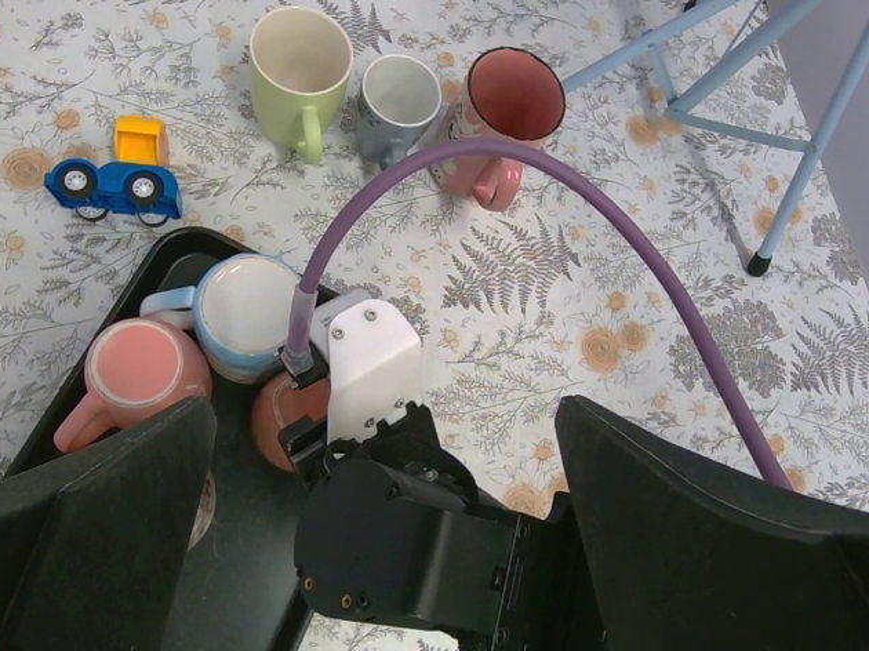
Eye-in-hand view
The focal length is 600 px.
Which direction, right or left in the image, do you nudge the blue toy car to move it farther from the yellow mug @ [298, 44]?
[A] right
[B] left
[B] left
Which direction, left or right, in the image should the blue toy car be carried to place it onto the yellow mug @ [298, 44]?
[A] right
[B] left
[A] right
